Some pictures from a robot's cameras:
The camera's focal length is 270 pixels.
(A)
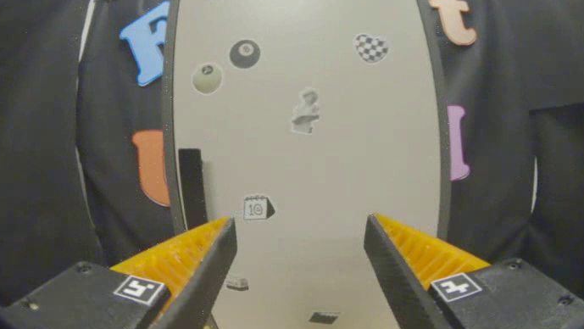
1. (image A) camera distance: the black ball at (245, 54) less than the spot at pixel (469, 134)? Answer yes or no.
Yes.
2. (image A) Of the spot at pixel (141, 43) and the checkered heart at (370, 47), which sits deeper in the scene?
The spot at pixel (141, 43).
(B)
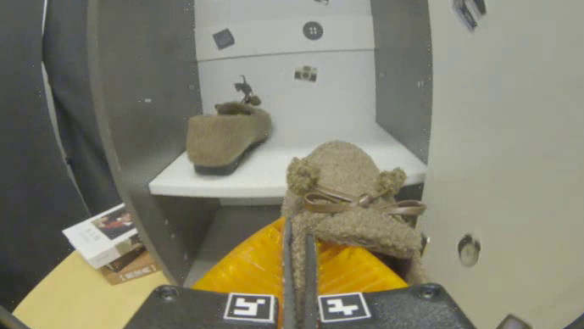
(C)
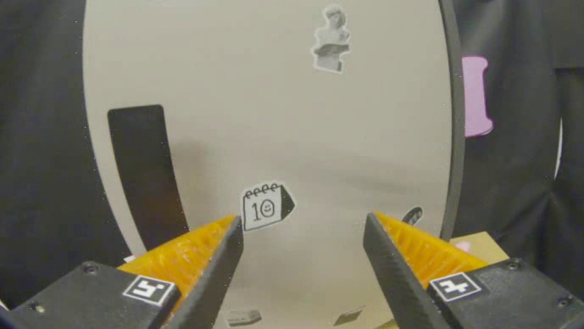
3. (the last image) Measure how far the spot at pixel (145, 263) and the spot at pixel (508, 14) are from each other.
About 1121 mm.
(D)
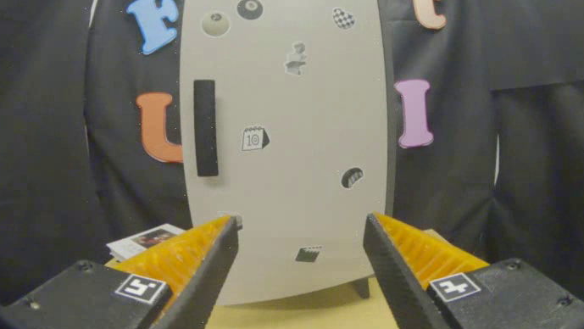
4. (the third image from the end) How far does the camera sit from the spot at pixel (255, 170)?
About 197 mm.
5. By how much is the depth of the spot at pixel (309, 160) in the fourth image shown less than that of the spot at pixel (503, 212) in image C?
483 mm.
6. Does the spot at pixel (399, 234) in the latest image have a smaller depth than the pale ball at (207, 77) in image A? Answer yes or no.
Yes.
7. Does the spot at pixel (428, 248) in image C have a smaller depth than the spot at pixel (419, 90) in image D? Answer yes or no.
Yes.
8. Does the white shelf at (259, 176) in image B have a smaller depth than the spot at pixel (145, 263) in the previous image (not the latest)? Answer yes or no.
No.
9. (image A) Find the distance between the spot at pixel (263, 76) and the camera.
About 343 mm.
